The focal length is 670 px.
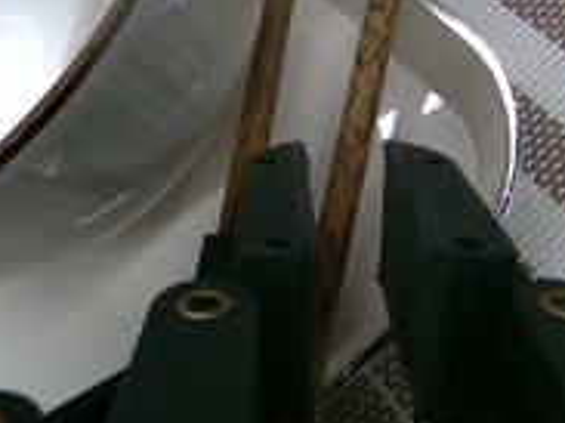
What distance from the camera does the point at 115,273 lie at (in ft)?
0.486

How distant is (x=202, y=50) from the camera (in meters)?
0.093

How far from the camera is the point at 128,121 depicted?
88 millimetres

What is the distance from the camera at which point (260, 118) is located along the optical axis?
0.123 meters

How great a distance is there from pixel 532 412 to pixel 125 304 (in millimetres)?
97

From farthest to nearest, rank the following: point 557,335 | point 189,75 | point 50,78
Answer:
point 50,78, point 189,75, point 557,335

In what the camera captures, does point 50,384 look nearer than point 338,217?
No

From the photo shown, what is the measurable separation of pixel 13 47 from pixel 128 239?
0.048 m

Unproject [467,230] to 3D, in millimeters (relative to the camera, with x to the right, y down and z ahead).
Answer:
(21, 2, 78)

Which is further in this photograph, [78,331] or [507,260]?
[78,331]

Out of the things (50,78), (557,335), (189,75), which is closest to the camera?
(557,335)

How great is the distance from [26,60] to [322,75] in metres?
0.063

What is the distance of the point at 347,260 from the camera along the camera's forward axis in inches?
4.23

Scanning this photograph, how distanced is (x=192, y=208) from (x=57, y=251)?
1.76 inches

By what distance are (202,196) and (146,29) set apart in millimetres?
67

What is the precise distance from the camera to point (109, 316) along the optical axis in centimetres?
14.6

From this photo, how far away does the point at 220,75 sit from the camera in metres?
0.103

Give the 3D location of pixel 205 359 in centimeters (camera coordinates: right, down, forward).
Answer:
(-0.7, 1.4, 6.3)

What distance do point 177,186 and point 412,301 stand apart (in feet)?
0.247

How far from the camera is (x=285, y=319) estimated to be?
0.252ft

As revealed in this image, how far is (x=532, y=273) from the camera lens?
0.396 ft

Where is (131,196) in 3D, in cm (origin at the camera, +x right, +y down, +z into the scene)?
(-2.3, -0.2, 10.3)
